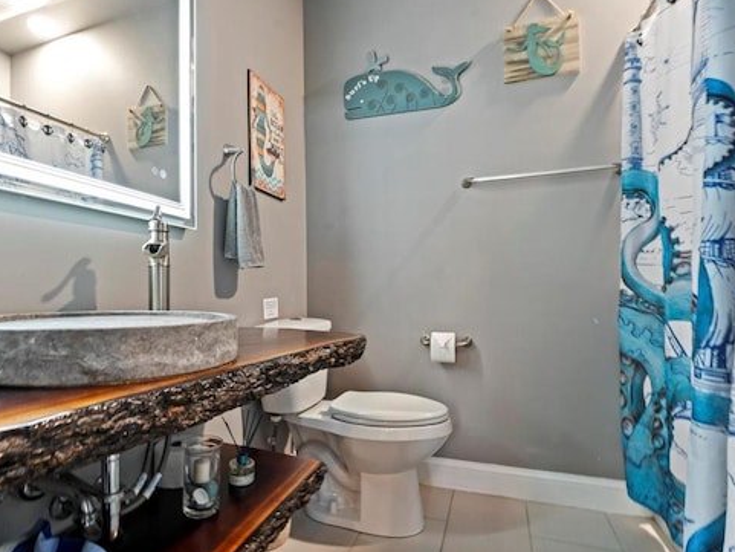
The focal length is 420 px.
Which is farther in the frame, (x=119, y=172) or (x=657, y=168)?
(x=657, y=168)

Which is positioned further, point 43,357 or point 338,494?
point 338,494

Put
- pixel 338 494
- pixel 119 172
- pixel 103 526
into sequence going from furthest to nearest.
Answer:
pixel 338 494 → pixel 119 172 → pixel 103 526

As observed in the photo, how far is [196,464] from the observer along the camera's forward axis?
3.04 feet

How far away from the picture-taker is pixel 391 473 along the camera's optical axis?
158 cm

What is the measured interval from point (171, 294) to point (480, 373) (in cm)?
140

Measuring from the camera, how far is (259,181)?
171 cm

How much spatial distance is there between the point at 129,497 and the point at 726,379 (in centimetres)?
122

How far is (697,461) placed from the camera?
2.90 ft

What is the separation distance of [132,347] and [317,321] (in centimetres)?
128

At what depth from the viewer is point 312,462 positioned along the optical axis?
1.17 m

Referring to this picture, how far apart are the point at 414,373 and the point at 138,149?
4.97 ft

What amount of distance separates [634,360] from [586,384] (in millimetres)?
319

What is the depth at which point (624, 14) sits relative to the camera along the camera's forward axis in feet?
6.12

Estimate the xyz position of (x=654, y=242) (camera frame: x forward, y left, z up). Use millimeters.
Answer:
(1532, -973, 113)

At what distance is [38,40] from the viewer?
84cm

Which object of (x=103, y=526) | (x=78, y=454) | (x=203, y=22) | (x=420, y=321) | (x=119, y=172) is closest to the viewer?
(x=78, y=454)

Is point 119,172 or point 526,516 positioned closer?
point 119,172

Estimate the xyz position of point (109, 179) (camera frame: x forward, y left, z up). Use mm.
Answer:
(991, 640, 237)

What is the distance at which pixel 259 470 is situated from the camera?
43.7 inches

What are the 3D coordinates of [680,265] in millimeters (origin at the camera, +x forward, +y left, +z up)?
(1240, -857, 28)

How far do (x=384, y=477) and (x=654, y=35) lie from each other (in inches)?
71.9

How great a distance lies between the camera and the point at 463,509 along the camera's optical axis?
1787mm
